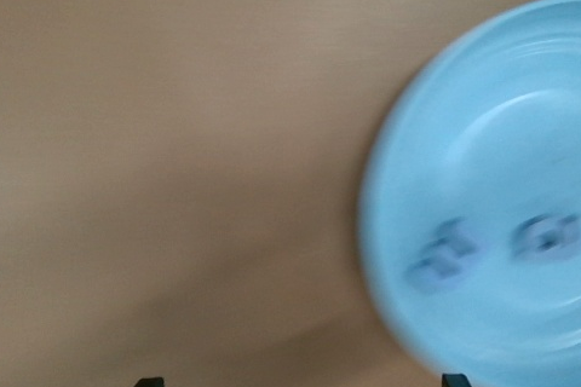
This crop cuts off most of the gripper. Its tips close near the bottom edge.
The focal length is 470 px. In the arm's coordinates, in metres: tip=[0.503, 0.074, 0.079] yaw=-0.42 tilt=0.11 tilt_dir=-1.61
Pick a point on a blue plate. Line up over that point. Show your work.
Blue plate: at (540, 196)
Going straight down, the gripper lands at: (305, 289)
Offset right in the image ≈ 0.123 m
Offset up in the image ≈ 0.048 m
Image right, in the arm's axes = (cos(yaw), sin(yaw)) = (cos(-0.42), sin(-0.42)) = (0.913, -0.408)
Image up, in the arm's axes = (-sin(yaw), cos(yaw)) = (0.408, 0.913)
Move = offset right × image right + offset up × image up = 0.123 × (0.913, -0.408) + 0.048 × (0.408, 0.913) = (0.132, -0.006) m
Target = tip + move = (0.503, 0.074) + (0.132, -0.006) = (0.635, 0.068) m
Length of the move = √(0.132² + (-0.006)²) = 0.132 m
Lined up before the move (within 0.02 m)? 0.132 ≥ 0.02, so no
